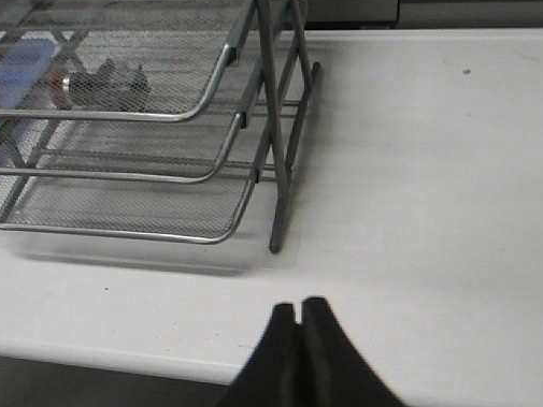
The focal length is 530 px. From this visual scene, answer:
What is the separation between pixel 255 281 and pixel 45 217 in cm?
20.2

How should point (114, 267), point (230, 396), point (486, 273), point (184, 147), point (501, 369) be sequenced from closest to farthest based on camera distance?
point (230, 396) → point (501, 369) → point (486, 273) → point (114, 267) → point (184, 147)

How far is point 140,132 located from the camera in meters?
0.603

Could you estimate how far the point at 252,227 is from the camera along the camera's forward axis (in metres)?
0.504

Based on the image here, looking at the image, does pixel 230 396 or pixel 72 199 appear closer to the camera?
pixel 230 396

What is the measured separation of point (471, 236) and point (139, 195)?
32.2 cm

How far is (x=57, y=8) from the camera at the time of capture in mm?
503

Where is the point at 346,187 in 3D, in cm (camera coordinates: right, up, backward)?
(7.5, 1.6, -52.0)

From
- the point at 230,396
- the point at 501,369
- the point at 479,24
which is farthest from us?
the point at 479,24

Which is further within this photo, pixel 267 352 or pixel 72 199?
pixel 72 199

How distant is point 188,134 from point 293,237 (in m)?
0.185

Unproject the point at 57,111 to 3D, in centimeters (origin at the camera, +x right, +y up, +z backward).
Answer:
(-15.3, 6.6, -38.9)

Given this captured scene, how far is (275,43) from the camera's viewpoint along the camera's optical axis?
46.3cm

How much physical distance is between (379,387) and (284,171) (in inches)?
16.51

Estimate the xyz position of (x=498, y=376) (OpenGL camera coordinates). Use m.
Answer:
(0.162, -0.124, -0.376)

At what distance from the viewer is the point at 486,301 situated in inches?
16.39

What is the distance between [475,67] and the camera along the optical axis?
0.617 meters

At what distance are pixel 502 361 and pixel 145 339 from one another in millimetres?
277

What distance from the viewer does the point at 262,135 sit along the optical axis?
1.550 ft

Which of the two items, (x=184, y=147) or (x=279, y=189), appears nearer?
(x=279, y=189)

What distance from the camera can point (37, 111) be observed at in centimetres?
39.2

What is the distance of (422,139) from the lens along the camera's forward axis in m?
0.552

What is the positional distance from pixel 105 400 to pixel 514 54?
110.1 cm
